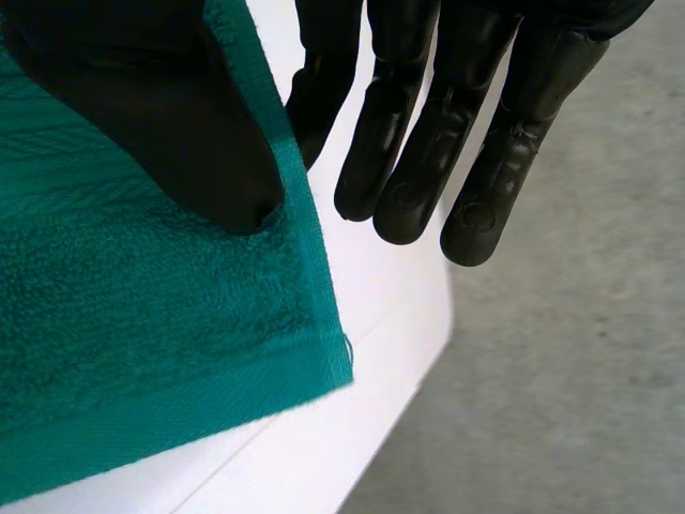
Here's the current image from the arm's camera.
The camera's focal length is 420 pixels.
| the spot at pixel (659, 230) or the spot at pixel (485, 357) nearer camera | The spot at pixel (659, 230) |
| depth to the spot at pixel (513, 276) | 0.619 m |
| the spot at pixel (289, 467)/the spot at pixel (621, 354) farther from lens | The spot at pixel (621, 354) |
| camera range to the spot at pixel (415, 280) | 0.545 m |
